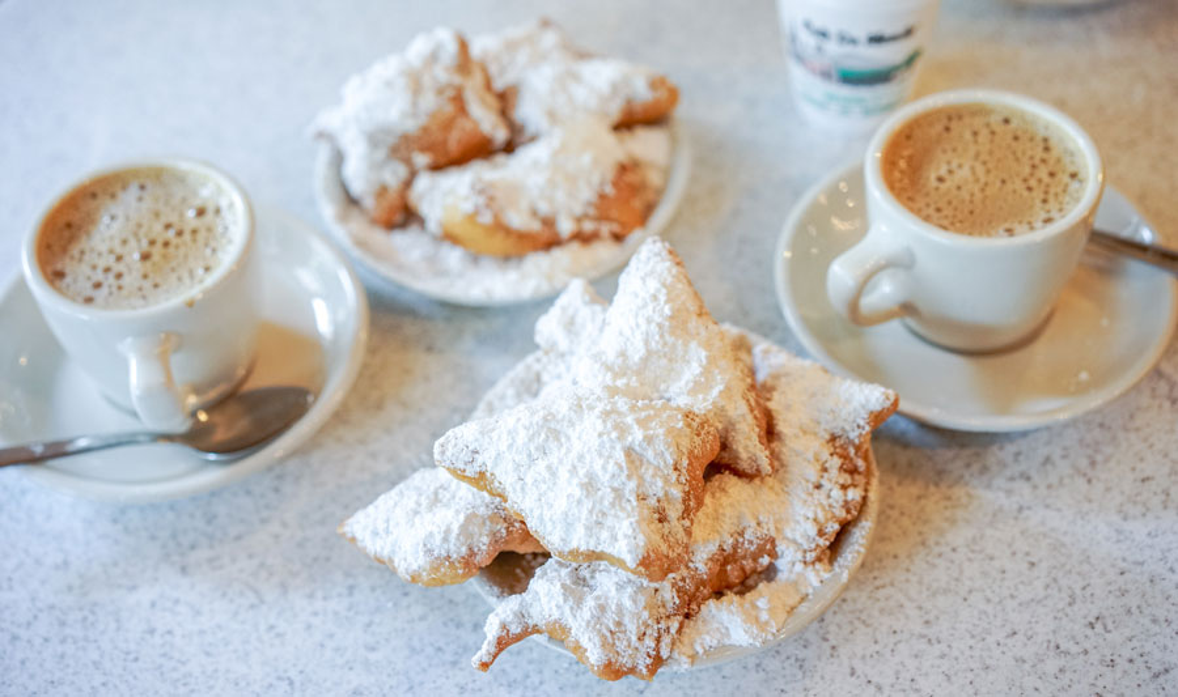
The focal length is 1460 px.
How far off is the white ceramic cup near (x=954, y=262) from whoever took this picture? Estimated at 52.0 cm.
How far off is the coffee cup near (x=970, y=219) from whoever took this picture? Estimated at 53.9 cm.
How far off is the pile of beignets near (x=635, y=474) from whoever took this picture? Estimated at 44.8 cm.
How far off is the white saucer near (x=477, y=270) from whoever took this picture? Estimated at 60.7 cm.
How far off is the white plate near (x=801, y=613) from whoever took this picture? Estimated at 46.8 cm.
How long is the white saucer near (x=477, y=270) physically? Probably 13.5 cm.
